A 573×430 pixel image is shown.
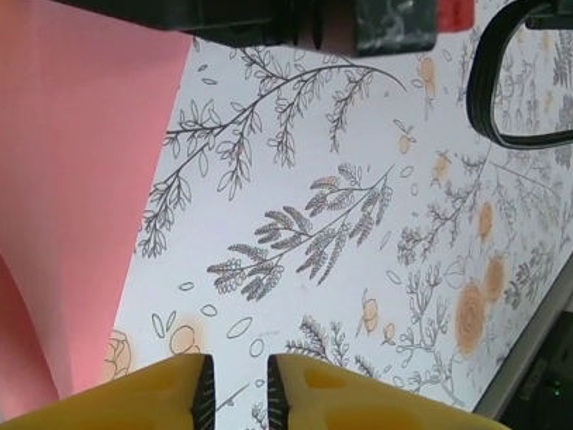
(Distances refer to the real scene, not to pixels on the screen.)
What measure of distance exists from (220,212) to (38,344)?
0.207 feet

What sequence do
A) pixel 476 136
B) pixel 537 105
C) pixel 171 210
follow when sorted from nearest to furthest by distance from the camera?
pixel 171 210
pixel 476 136
pixel 537 105

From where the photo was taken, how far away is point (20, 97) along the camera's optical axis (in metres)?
0.113

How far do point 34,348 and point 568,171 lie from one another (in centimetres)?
44.8

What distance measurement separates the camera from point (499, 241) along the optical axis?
0.345 m

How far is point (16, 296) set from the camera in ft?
0.378

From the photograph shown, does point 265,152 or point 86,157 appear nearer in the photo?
point 86,157

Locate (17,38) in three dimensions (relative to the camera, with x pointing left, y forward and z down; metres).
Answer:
(0.058, 0.111, -0.038)

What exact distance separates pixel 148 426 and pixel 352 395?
27 millimetres

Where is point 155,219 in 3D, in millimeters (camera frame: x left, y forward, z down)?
(35, 144, 1)

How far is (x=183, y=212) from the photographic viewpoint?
0.151 m

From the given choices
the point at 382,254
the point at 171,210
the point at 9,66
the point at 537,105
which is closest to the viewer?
the point at 9,66

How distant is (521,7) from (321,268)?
119 millimetres

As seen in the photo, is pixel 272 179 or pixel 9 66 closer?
pixel 9 66

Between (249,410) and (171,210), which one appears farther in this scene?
(249,410)

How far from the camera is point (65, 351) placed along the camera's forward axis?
0.126 meters

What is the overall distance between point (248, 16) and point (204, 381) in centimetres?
5.3

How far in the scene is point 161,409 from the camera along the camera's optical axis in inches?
2.78

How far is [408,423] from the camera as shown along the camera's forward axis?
71mm

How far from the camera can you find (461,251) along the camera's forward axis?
0.991 ft

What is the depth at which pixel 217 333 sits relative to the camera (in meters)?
0.165

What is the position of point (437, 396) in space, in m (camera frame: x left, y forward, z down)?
(-0.074, 0.287, 0.090)

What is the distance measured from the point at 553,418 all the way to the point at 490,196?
0.507 ft
